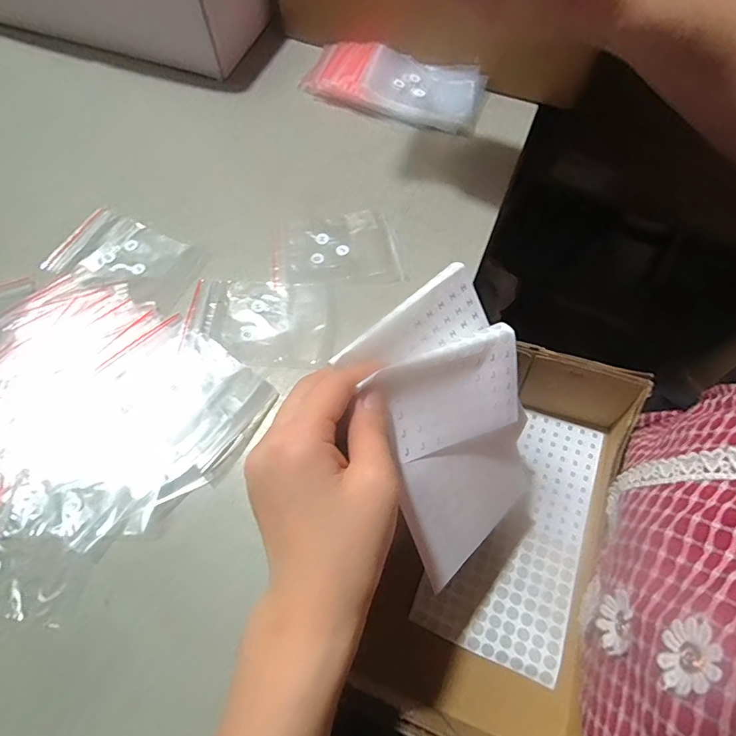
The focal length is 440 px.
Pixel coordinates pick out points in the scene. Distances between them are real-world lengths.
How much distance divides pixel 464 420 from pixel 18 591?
282mm

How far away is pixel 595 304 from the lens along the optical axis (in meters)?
1.134

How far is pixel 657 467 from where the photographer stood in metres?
0.249

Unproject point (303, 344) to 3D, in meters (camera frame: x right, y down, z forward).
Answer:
(-0.046, -0.017, 0.316)

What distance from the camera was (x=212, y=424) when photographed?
28.4 centimetres

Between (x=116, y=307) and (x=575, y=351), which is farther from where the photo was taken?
(x=575, y=351)

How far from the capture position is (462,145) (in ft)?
1.304

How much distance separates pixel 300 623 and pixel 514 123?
45.3cm

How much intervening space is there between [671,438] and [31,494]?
0.386 metres

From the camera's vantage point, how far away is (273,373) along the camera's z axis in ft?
0.999

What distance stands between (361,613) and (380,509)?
4.7 centimetres

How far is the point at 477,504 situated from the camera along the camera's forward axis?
324 millimetres

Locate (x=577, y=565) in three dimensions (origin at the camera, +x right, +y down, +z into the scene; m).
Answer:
(0.188, 0.177, 0.398)

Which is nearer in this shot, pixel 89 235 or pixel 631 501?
pixel 631 501

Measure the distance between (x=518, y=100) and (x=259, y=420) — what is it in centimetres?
38.9

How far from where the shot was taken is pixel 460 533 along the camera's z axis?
31.2cm

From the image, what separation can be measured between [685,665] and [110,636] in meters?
0.279

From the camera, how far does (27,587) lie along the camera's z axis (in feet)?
0.823

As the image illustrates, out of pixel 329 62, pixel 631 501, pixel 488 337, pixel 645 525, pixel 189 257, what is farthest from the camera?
pixel 329 62

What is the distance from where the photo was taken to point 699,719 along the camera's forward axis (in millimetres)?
159

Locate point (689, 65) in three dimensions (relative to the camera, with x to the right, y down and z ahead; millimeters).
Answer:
(207, -195, 286)

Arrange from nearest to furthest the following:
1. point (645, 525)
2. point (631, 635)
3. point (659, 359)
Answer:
point (631, 635), point (645, 525), point (659, 359)

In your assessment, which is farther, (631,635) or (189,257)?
(189,257)
